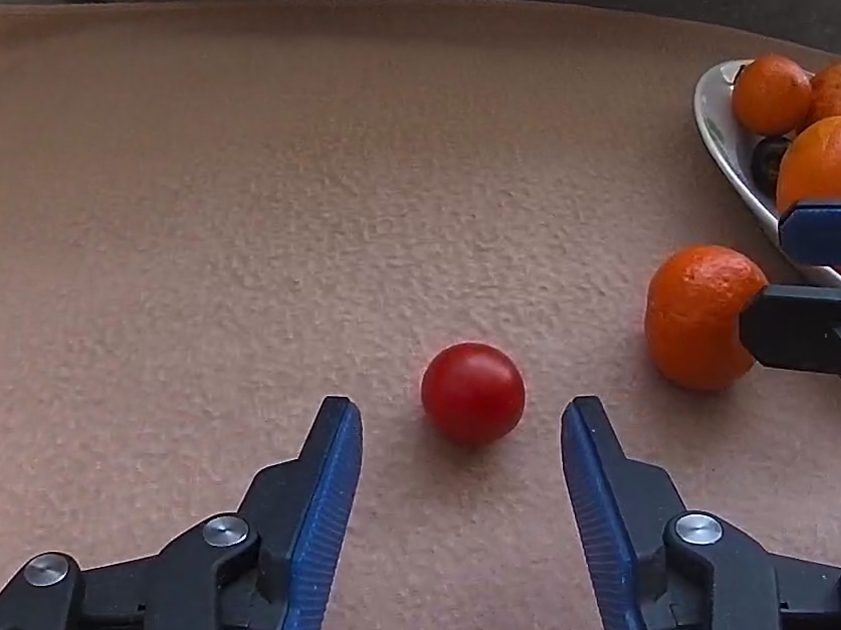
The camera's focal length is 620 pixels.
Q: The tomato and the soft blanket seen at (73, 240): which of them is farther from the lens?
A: The soft blanket.
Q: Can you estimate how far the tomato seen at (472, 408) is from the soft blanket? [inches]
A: ~5.1 inches.
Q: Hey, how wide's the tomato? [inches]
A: ~1.0 inches.
